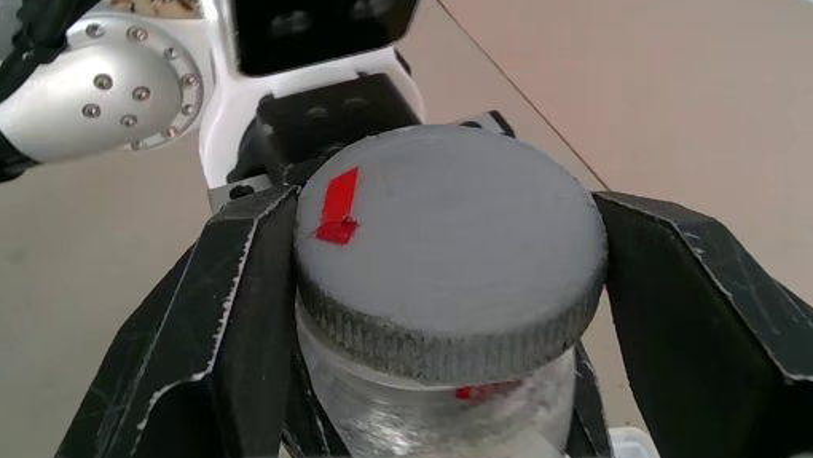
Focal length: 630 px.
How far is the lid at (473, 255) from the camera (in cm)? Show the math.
True size ≈ 4.3 cm
Opposite edges: (298, 255), (604, 255)
Size in pixels = 604 - 298 = 306 px
Depth = focal length · true size / size in pixels = 630 · 4.3 / 306 = 8.9 cm
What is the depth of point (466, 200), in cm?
9.7
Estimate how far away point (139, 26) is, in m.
0.207
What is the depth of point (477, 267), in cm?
8.6
